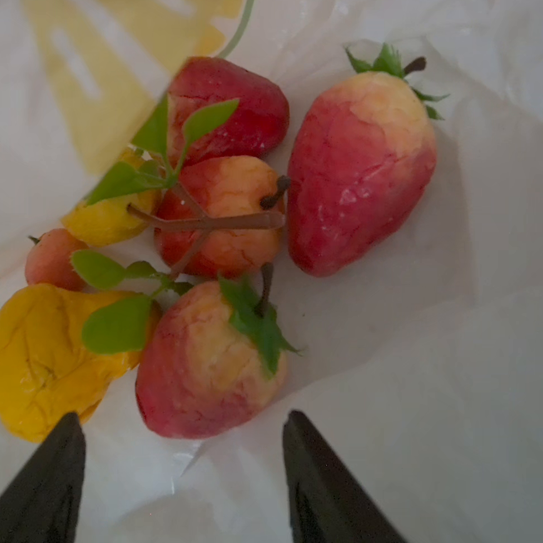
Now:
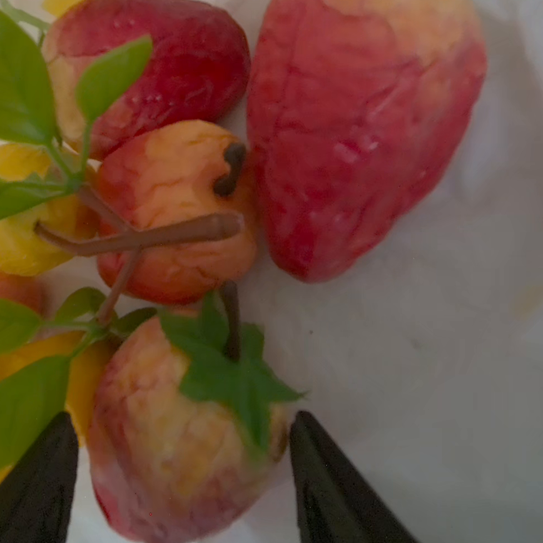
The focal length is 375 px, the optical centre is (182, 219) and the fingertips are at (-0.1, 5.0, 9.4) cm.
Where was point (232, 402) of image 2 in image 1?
[257, 340]
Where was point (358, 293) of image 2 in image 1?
[339, 293]
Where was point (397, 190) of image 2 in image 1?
[374, 225]
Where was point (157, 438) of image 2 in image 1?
[208, 351]
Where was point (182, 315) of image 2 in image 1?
[227, 281]
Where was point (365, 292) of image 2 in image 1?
[344, 293]
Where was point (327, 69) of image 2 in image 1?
[346, 146]
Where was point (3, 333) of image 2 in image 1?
[105, 274]
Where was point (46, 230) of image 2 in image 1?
[137, 210]
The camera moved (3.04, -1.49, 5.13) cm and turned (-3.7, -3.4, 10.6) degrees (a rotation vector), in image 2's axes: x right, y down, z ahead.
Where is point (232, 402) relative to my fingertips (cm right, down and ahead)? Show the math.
Match in image 1: (257, 340)
Lens distortion: small
With the camera's turn undone = (257, 340) rotated by (3.7, 3.4, -10.6) degrees = (298, 298)
Shift in y = 298 - 402 = -104 px
Pixels from centre = 298 - 219 = 79 px
Depth = (focal length * move down - pixels from centre * move ahead) / shift = (375 * (-1.49) - 79 * 5.13) / (-104) = (-558.75 - 405.27) / (-104) = -964.02 / (-104) = 9.3 cm
Right of the camera ≈ 1.2 cm
Down from the camera ≈ 4.2 cm
Offset = (right, down, depth) - fingertips = (1.2, 4.2, 9.3) - (-0.1, 5.0, 9.4) = (1.3, -0.8, -0.1) cm
Between the fingers? yes
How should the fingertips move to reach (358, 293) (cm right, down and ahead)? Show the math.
Match in image 1: (339, 293)
Lens distortion: small
With the camera's turn undone = (339, 293) rotated by (3.7, 3.4, -10.6) degrees = (373, 237)
Shift in y = 237 - 293 = -56 px
Pixels from centre = 237 - 219 = 18 px
Depth = (focal length * move down - pixels from centre * move ahead) / shift = (375 * (-1.49) - 18 * 5.13) / (-56) = (-558.75 - 92.34) / (-56) = -651.09 / (-56) = 11.6 cm
Right of the camera = (x - centre x) * depth / focal length = (358 - 182) * 11.6 / 375 = 5.4 cm
Down from the camera = (y - centre y) * depth / focal length = (293 - 219) * 11.6 / 375 = 2.3 cm
Offset = (right, down, depth) - fingertips = (5.4, 2.3, 11.6) - (-0.1, 5.0, 9.4) = (5.5, -2.7, 2.2) cm
Between the fingers? no
